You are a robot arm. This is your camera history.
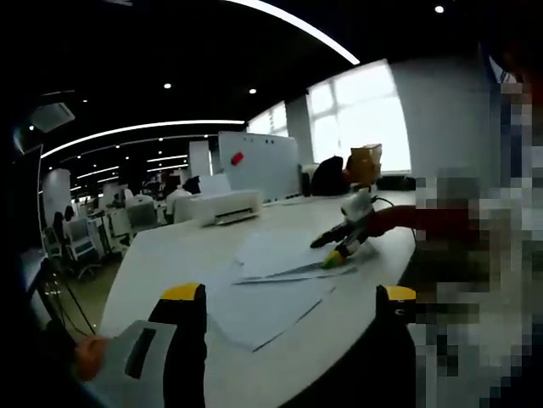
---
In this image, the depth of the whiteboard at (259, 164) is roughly 152.4 centimetres.
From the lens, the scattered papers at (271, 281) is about 34.9 centimetres away.
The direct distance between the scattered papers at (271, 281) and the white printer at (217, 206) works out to 68.8 centimetres.
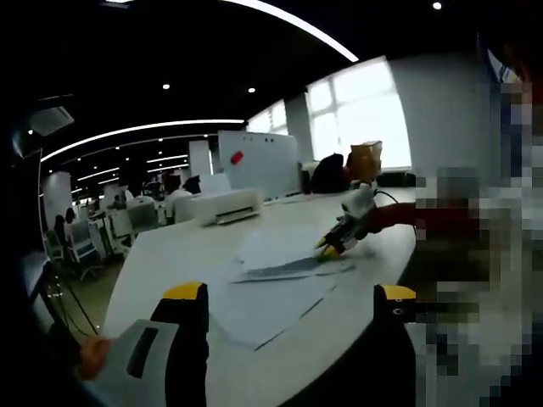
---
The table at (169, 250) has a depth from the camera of 55.1 centimetres.
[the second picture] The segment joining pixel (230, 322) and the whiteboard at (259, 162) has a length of 141.6 centimetres.
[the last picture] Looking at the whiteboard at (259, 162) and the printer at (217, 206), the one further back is the whiteboard.
